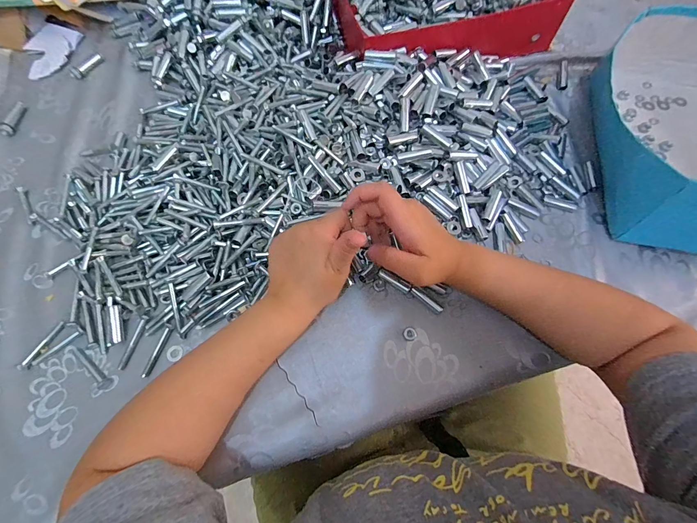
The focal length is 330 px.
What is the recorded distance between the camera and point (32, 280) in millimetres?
371

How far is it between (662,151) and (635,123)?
5.3 cm

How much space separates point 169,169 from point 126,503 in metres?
0.33

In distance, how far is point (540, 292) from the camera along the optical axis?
29.8 cm

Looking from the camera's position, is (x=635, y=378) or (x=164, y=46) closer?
(x=635, y=378)

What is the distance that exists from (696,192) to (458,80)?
0.27m

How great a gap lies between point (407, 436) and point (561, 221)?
36.8cm

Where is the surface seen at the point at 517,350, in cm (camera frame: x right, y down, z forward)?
(17.7, 9.3, 34.1)

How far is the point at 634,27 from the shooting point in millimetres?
409

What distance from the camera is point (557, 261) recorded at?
1.243ft

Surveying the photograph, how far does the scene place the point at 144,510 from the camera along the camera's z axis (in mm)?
213

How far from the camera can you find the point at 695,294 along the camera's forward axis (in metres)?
0.37

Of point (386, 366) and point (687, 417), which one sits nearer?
point (687, 417)

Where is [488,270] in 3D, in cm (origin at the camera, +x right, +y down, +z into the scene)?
(13.0, 0.9, 30.4)

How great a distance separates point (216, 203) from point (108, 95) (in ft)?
0.89

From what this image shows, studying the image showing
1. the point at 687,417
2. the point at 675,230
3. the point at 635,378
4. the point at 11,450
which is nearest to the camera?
the point at 687,417

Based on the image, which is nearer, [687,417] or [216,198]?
[687,417]

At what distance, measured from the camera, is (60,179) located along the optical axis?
16.32 inches

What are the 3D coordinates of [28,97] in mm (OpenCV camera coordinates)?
(-459, -235, 467)

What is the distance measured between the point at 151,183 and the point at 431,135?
337mm

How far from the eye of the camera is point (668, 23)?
0.41m

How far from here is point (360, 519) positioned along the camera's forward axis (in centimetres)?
24.5

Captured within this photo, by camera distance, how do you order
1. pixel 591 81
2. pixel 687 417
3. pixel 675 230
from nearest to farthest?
pixel 687 417 → pixel 675 230 → pixel 591 81
